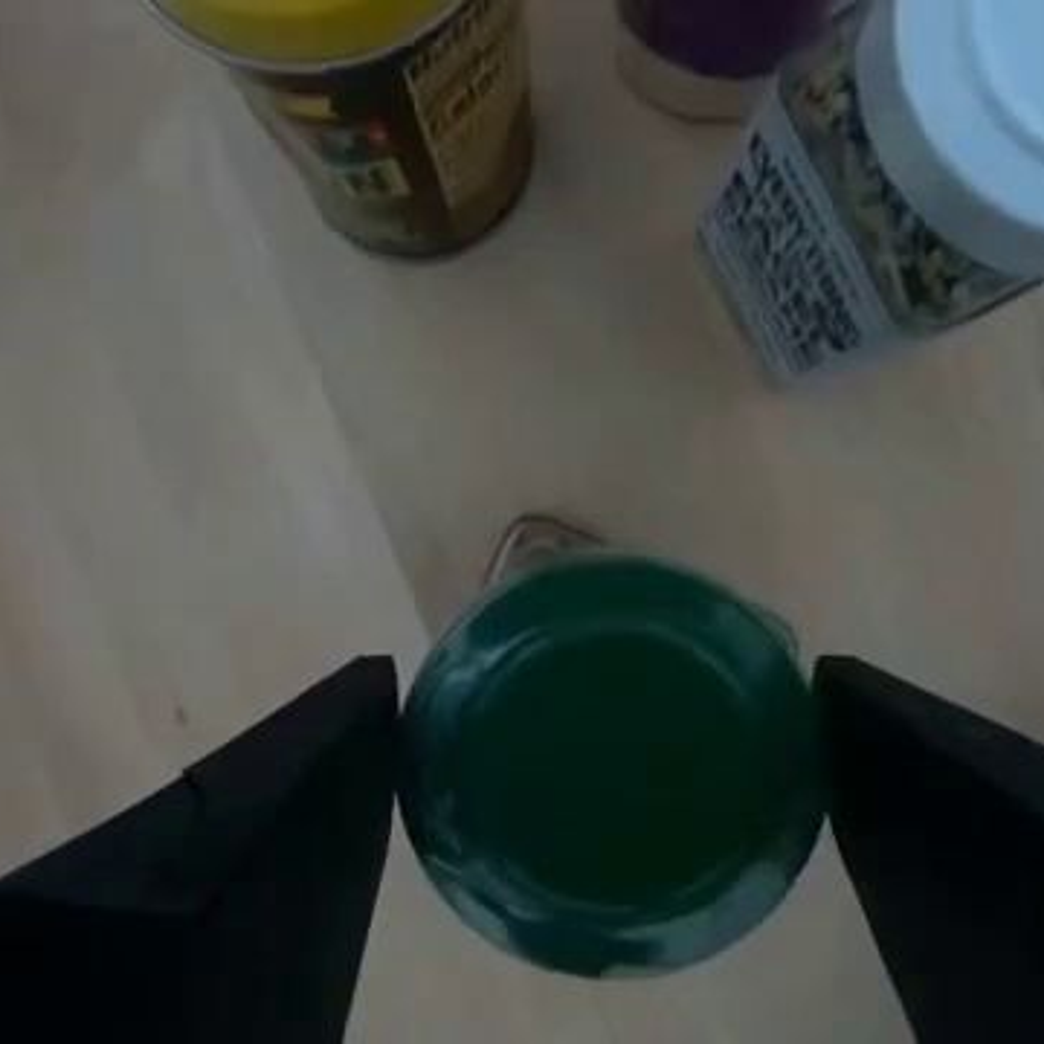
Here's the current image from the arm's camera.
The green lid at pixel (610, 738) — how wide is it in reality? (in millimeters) 41mm
